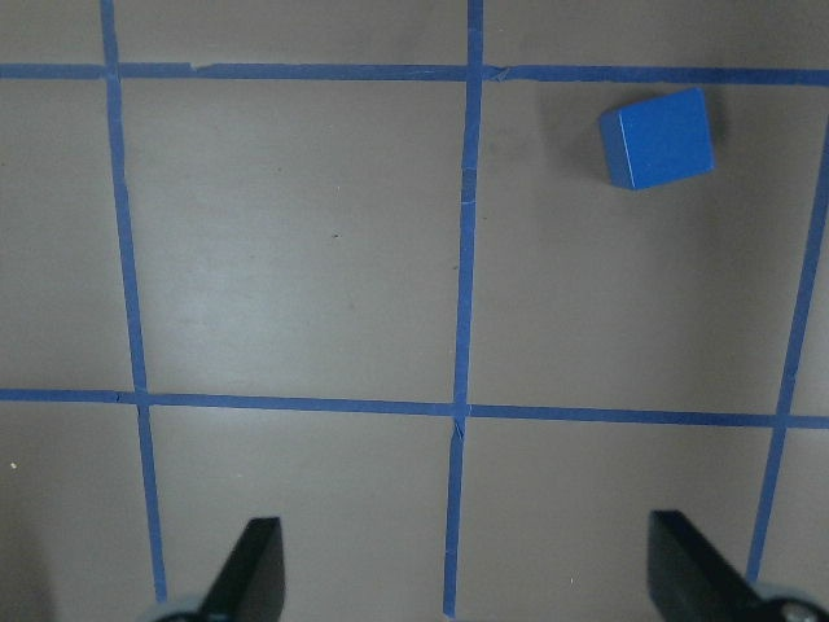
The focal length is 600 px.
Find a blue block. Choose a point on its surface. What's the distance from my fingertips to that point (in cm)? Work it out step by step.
Where the fingertips would meet: at (461, 528), depth ≈ 16.0 cm
Blue block: at (657, 138), depth ≈ 35.3 cm
Forward = object depth − fingertip depth = 35.3 − 16.0 = 19.3 cm
Right of the fingertips ≈ 12.9 cm
Down from the fingertips ≈ -15.9 cm
Straight-line distance = √(forward² + right² + down²) = √(19.3² + 12.9² + (-15.9)²) = 28.1 cm
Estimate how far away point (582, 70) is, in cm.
39.3
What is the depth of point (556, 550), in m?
0.48
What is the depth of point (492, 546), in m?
0.48
